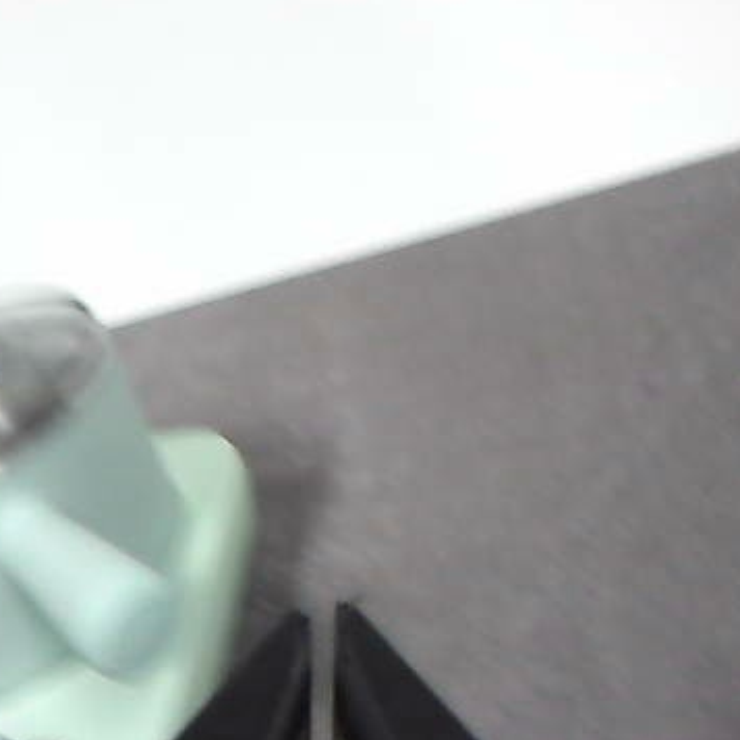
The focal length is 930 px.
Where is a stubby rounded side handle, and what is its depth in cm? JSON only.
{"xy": [100, 595], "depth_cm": 26.0}
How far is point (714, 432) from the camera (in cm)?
42.9
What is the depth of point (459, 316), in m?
0.608
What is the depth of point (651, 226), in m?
0.628
